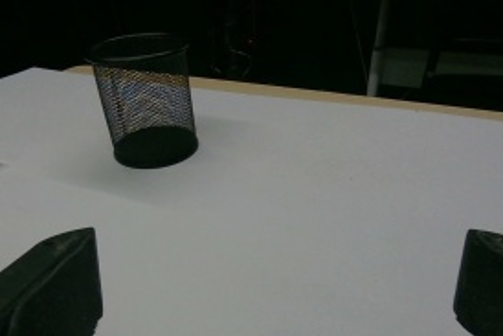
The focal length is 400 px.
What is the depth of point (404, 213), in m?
0.292
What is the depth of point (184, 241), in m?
0.280
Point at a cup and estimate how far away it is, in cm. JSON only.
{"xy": [144, 101], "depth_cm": 32.8}
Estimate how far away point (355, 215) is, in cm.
29.4
